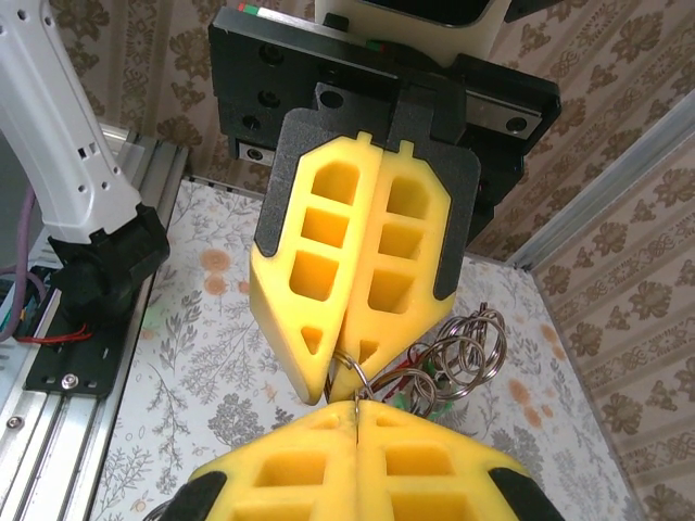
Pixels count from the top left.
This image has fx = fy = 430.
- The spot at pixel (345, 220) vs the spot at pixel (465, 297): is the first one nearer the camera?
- yes
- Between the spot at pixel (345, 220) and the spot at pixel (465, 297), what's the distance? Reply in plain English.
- Looks like 68.3 centimeters.
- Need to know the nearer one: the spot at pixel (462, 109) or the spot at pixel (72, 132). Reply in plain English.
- I'd say the spot at pixel (462, 109).
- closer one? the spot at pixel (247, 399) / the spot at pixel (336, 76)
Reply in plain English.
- The spot at pixel (336, 76), I think.
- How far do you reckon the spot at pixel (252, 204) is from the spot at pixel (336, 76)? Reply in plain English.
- That's roughly 57.1 centimeters.
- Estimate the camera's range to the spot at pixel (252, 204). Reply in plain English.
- About 66.4 centimeters from the camera.
